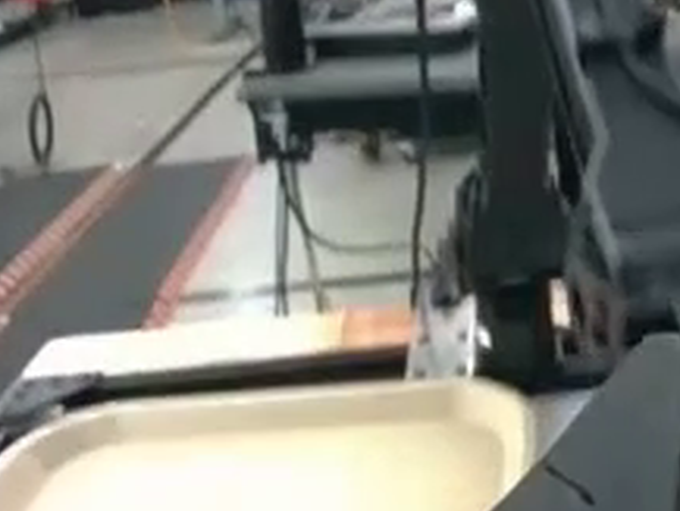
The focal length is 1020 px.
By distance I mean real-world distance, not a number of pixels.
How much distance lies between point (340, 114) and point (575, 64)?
0.826 meters

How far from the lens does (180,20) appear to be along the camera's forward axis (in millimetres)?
5735

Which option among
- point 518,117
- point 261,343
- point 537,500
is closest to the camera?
point 537,500

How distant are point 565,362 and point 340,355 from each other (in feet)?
0.600

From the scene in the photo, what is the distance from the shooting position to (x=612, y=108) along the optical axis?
353 mm

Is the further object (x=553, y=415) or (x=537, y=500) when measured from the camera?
(x=553, y=415)

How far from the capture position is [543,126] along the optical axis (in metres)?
0.611

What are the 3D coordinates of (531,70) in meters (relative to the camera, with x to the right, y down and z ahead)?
(0.109, -0.107, 0.578)

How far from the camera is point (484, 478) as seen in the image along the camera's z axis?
0.659 meters

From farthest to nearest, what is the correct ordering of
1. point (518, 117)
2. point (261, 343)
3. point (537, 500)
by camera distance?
point (261, 343) > point (518, 117) > point (537, 500)

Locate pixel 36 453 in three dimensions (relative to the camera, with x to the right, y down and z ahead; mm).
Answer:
(-195, 131, 756)

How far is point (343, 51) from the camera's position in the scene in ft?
4.204

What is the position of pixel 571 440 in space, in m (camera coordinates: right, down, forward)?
(0.018, 0.014, 0.077)

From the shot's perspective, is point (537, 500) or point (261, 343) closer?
point (537, 500)

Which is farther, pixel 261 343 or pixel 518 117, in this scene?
pixel 261 343

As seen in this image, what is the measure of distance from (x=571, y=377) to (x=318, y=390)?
184mm

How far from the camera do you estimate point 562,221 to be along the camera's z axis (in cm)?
66.4

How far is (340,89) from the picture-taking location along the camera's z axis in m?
1.174

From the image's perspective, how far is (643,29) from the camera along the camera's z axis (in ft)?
1.229

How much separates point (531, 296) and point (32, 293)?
273.6 centimetres

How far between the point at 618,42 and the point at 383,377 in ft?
1.574

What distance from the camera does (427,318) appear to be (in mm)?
845

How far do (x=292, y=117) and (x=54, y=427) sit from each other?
522mm
